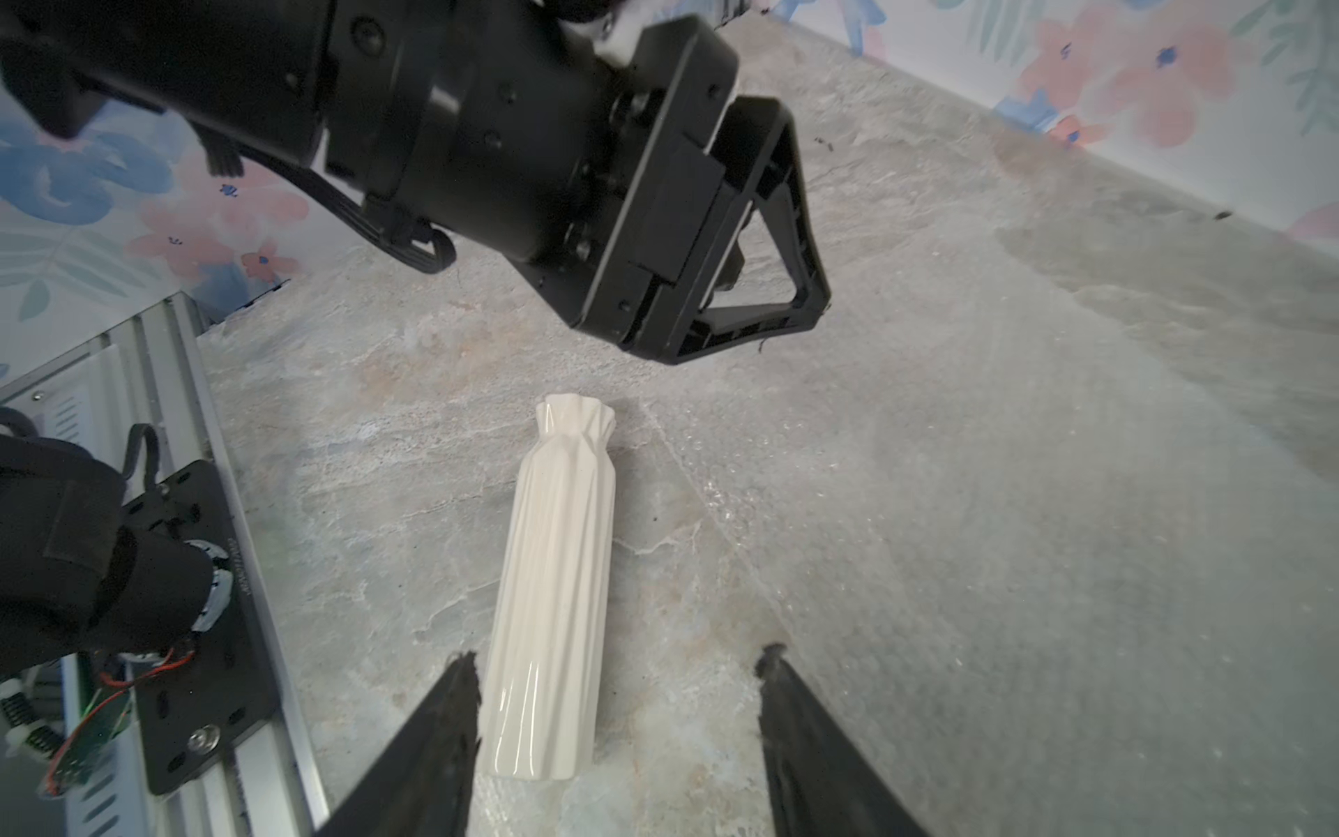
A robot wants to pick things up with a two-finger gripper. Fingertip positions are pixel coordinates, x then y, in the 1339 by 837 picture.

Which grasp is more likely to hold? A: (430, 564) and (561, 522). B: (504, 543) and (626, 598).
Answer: B

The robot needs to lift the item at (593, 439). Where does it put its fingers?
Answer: [[501, 559], [630, 561]]

